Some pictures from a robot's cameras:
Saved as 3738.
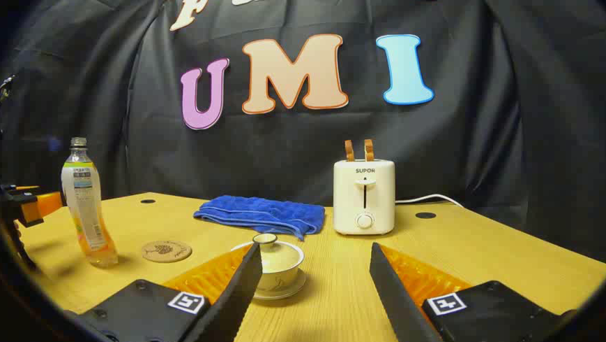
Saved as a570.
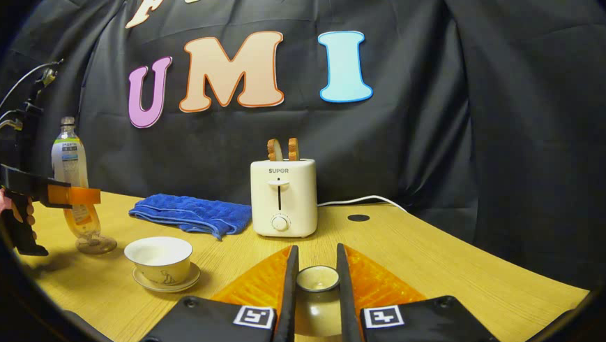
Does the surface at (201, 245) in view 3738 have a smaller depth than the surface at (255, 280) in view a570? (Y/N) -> N
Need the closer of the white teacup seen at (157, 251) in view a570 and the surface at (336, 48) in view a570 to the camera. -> the white teacup seen at (157, 251) in view a570
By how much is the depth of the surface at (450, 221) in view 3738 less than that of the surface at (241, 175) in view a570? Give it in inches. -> 12.2 in
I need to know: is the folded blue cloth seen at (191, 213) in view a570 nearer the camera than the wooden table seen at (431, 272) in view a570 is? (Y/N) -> N
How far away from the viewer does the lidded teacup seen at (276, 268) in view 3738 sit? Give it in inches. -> 8.9 in
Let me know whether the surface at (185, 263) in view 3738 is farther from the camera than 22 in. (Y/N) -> N
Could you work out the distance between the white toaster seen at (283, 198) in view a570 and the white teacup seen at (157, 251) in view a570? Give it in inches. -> 10.4 in
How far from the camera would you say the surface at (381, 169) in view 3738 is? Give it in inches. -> 17.1 in
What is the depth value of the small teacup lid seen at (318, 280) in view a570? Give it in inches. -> 4.5 in
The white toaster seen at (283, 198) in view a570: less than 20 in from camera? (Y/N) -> Y
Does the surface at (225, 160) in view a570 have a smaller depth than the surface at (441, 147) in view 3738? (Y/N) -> N
